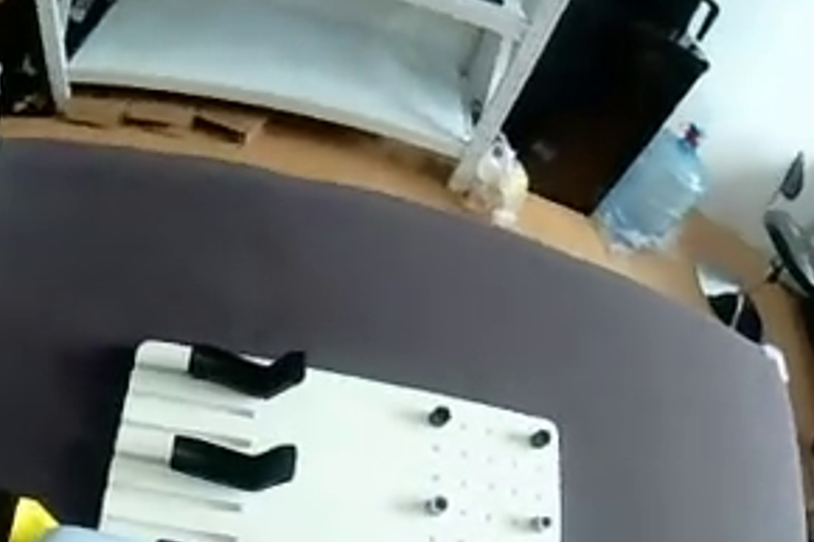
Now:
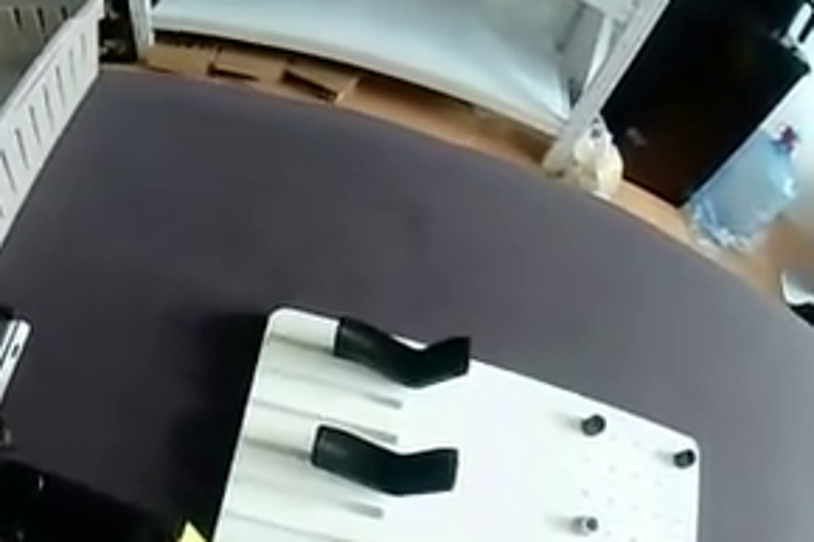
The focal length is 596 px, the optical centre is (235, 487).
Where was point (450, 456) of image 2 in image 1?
[289, 452]
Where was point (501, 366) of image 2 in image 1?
[347, 373]
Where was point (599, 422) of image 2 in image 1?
[444, 414]
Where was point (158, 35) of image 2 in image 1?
[74, 88]
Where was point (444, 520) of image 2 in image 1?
[298, 510]
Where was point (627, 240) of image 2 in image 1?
[493, 251]
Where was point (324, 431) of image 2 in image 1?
[180, 440]
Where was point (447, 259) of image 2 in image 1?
[299, 285]
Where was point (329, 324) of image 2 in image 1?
[185, 350]
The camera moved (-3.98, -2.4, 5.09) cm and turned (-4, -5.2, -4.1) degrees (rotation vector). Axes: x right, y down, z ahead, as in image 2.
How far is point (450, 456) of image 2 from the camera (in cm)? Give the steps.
Match in image 1: (289, 452)
Lens distortion: too large to triangulate
Depth ≈ 26.2 cm
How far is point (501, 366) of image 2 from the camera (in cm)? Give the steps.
Match in image 1: (347, 373)
Lens distortion: too large to triangulate
Depth ≈ 32.1 cm
